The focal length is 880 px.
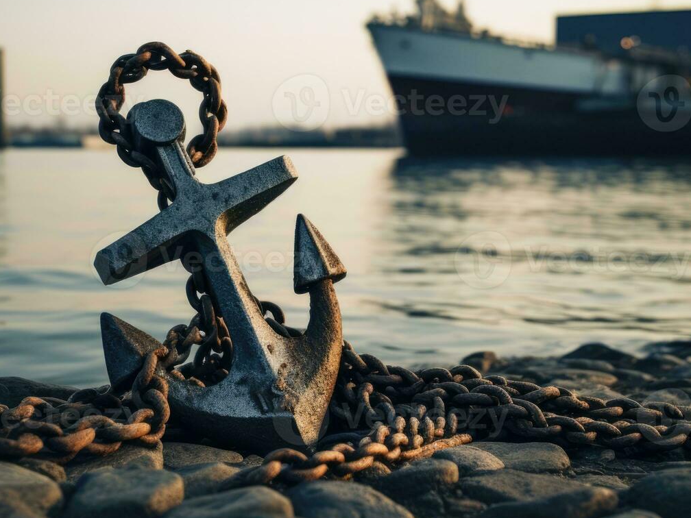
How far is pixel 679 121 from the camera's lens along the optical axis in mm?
38089

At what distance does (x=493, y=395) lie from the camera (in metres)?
2.84

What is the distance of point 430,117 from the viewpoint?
4017 cm

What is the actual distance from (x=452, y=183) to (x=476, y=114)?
15.4 m

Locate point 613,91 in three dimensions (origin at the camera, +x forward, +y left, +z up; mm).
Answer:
(44094, -13313, 8329)

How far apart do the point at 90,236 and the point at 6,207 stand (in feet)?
18.1

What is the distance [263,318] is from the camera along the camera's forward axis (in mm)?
2792

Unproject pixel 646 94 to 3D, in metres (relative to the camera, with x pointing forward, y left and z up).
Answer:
(43.08, -14.61, 8.01)

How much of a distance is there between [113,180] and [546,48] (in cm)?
2271

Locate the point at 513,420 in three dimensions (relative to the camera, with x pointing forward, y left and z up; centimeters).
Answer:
(283, -54, -52)

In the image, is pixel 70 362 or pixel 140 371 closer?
pixel 140 371

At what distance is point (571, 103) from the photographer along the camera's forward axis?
42.6m

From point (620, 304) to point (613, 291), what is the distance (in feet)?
2.18

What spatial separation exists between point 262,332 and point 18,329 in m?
3.85

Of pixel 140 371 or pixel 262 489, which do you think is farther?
pixel 140 371

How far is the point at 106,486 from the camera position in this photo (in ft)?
6.74

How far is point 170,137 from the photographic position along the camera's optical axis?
9.09 feet

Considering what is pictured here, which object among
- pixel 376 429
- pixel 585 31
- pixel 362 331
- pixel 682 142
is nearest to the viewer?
pixel 376 429

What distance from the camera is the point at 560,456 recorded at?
104 inches

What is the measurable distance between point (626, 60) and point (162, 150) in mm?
43934

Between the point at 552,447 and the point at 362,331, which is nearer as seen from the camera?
the point at 552,447

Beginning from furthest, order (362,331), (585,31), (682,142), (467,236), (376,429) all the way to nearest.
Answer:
(585,31) → (682,142) → (467,236) → (362,331) → (376,429)

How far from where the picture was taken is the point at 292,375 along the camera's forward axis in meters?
2.69
